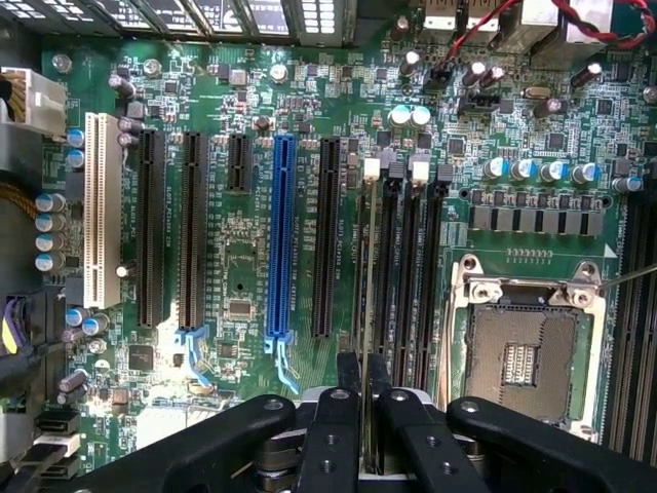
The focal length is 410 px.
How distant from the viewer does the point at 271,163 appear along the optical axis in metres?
0.185

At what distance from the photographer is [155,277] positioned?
18.3 cm

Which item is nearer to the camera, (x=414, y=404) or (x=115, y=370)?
(x=414, y=404)

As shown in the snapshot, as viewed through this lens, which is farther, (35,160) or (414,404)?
(35,160)

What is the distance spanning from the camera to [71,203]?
186 mm

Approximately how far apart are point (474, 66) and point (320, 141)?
72 millimetres

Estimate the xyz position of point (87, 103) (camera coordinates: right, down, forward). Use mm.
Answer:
(-110, -68, 183)

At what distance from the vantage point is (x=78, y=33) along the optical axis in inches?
7.04

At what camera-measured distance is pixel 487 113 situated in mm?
182

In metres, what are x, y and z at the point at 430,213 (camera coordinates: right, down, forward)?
(0.046, -0.017, 0.181)

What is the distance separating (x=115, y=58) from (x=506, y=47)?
0.571 ft

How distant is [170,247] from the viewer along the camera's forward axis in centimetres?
18.8

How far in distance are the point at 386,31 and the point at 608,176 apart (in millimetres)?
121

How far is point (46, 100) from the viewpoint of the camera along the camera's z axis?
16.8 cm

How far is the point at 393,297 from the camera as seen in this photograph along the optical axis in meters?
0.188

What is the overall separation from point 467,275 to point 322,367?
80 mm
